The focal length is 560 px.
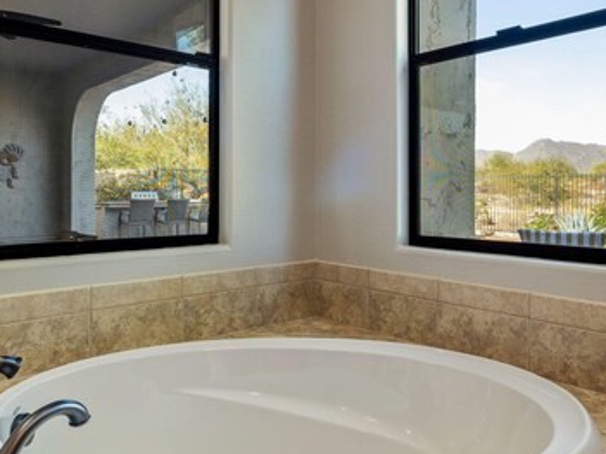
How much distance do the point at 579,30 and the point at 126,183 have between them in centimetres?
171

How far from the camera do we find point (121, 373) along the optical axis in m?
1.85

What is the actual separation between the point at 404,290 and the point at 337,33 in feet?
3.99

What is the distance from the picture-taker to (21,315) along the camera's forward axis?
181 centimetres

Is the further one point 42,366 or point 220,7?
point 220,7

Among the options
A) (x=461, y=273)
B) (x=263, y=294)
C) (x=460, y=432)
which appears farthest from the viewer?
(x=263, y=294)

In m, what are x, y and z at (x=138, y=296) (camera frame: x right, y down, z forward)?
(-0.61, 0.26, 2.08)

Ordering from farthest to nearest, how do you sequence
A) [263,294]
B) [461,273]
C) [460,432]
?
[263,294] > [461,273] > [460,432]

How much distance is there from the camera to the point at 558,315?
1792 millimetres

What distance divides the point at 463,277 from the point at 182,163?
1226mm

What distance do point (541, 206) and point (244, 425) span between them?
4.30 ft

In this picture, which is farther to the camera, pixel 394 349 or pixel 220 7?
pixel 220 7

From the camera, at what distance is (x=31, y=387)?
162 centimetres

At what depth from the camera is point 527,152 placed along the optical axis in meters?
2.03

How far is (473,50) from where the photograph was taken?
7.07 ft

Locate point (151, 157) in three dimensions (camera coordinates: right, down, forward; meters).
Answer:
(-0.61, -0.28, 2.23)

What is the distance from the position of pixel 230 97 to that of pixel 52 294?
1.06 m

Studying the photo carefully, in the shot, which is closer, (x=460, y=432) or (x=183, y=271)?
(x=460, y=432)

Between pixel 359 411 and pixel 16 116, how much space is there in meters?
1.57

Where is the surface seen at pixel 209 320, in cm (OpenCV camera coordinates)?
(-38, 38, 229)

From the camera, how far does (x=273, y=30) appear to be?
2.48 meters

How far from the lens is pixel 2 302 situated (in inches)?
69.7

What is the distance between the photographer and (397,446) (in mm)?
1883
